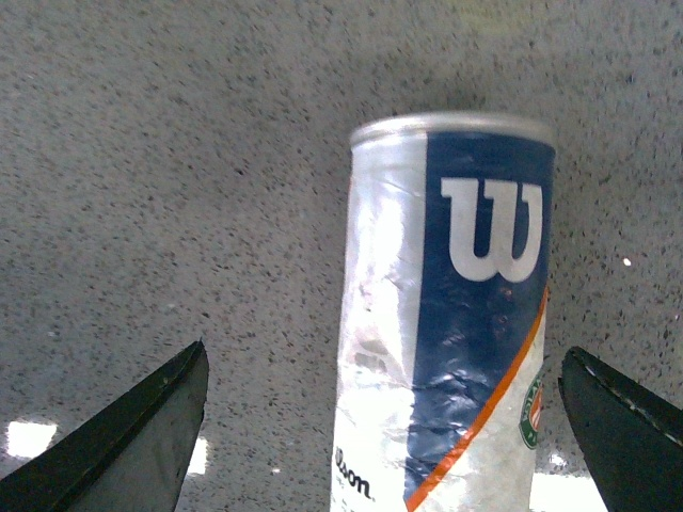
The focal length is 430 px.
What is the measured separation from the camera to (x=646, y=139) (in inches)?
7.39

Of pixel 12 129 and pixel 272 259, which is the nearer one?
pixel 272 259

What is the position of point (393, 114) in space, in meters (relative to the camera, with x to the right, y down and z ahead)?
(0.025, -0.071, 0.204)

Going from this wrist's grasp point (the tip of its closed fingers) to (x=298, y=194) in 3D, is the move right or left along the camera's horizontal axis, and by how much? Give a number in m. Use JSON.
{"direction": "left", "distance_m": 0.030}

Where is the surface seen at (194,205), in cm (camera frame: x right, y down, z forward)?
(-7.6, -2.9, 21.9)

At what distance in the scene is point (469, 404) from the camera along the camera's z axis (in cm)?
13.4

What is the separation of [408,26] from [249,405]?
204mm

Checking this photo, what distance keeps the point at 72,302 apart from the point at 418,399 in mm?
198

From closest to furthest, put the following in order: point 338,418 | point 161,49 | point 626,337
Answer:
point 338,418 → point 626,337 → point 161,49

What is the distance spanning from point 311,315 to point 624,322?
5.69 inches

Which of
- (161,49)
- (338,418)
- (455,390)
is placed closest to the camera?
(455,390)

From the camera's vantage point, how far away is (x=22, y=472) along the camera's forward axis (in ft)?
0.202

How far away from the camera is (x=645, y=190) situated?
188mm

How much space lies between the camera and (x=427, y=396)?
5.36 inches

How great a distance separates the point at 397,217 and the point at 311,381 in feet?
0.362

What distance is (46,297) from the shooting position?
0.233 meters

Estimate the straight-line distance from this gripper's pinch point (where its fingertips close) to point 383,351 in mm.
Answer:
44

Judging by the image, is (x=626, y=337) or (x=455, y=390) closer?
(x=455, y=390)

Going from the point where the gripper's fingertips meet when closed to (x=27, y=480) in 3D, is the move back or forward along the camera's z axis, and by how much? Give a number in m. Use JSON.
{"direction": "back", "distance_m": 0.041}

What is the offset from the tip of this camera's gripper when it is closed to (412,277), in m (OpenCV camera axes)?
(0.015, -0.017, 0.036)

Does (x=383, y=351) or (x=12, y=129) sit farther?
(x=12, y=129)

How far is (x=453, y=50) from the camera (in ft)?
0.656

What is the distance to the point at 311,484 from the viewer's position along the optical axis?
0.213m

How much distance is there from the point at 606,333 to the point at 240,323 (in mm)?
174

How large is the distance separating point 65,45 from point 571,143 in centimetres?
26.8

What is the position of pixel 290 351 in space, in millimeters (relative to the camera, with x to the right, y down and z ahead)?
(-26, 45, 214)

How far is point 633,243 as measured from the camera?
0.620 ft
